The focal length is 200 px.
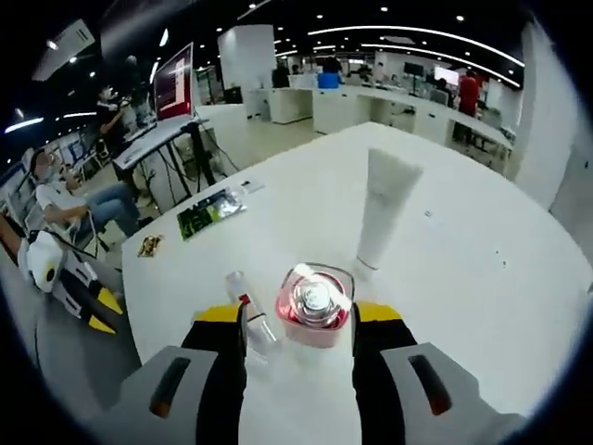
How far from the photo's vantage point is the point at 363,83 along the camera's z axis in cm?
352.0

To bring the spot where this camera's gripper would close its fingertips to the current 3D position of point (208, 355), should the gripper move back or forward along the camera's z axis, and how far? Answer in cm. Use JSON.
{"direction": "back", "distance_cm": 7.7}

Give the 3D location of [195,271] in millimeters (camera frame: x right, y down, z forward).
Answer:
(-182, 92, 302)

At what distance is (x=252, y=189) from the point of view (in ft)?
1.561

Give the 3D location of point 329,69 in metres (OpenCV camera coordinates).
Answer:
(0.688, -3.305, 3.382)

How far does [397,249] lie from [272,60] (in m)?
5.011

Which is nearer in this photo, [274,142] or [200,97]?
[274,142]

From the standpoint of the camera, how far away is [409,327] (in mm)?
203

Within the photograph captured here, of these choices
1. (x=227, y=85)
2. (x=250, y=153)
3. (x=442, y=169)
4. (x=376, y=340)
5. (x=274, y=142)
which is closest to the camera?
(x=376, y=340)

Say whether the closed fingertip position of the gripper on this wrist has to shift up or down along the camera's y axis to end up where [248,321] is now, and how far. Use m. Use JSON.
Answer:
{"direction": "down", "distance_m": 0.070}

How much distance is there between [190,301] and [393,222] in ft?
1.010

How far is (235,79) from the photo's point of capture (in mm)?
3433

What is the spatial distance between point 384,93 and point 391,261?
2928mm

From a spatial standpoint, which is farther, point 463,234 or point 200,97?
point 200,97

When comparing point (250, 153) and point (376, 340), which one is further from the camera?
point (250, 153)

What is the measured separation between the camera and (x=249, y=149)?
205.4cm

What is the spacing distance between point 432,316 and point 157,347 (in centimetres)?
41.0

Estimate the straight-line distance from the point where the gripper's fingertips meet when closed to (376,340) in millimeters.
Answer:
66

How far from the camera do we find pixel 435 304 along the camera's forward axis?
21.7 centimetres

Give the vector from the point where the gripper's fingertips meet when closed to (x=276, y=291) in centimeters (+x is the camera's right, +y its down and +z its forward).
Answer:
(-4.3, 5.0, 14.3)

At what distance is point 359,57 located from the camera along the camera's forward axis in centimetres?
358.0

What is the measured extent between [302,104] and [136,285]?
387.7cm

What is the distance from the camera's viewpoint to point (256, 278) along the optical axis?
288 mm

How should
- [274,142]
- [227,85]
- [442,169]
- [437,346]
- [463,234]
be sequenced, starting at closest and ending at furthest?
[437,346]
[463,234]
[442,169]
[274,142]
[227,85]

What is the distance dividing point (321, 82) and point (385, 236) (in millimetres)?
3013

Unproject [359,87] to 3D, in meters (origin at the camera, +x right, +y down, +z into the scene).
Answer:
(1.091, -2.327, 2.775)

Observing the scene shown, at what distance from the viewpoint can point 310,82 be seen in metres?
2.592
